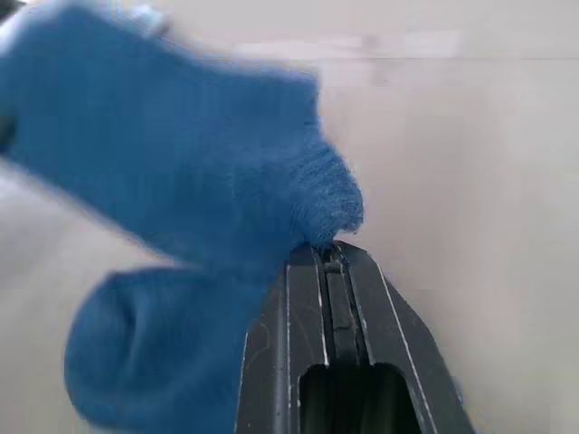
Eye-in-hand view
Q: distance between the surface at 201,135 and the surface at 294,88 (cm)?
3.7

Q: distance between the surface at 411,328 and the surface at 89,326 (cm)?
15.5

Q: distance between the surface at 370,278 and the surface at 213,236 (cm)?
5.5

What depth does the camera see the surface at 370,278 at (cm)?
7.2

